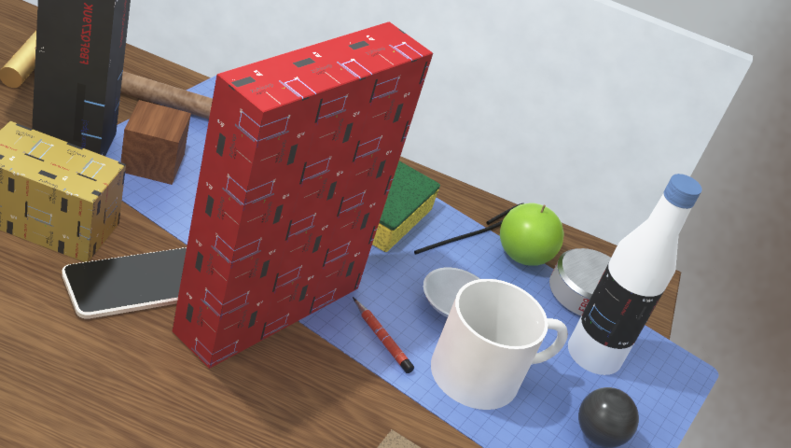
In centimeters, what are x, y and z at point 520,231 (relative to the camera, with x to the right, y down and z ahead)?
(13.7, 0.9, 116.5)

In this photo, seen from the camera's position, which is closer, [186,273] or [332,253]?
[186,273]

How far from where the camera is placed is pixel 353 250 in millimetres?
1045

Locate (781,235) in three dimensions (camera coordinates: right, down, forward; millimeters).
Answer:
(950, 29, 2631)

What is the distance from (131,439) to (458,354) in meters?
0.302

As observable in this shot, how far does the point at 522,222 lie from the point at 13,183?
1.724 ft

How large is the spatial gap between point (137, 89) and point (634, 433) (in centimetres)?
67.6

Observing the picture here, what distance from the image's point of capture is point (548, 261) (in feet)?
4.012

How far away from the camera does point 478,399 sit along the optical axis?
1.012 metres

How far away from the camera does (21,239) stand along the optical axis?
1.040 metres

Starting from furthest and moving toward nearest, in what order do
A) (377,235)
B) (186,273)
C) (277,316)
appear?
(377,235)
(277,316)
(186,273)

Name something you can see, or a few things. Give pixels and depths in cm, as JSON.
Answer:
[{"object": "cube", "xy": [155, 142], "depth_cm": 112.3}]

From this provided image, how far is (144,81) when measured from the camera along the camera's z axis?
48.98 inches

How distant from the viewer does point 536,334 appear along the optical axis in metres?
1.024

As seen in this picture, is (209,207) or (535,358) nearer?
(209,207)

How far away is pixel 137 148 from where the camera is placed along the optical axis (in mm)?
1130

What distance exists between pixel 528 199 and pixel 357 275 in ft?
2.201

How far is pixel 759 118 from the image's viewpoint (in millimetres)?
3072
